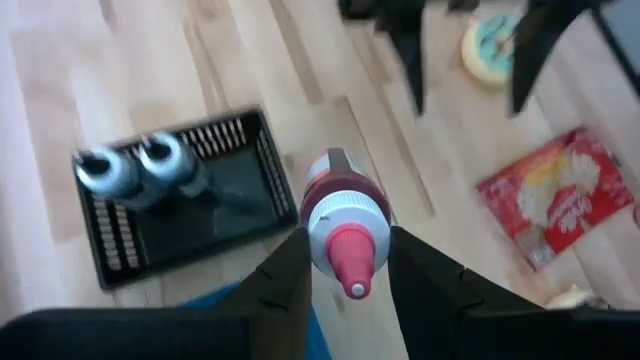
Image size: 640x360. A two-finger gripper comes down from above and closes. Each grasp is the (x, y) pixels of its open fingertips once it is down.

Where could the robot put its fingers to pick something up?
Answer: [[73, 170], [201, 145]]

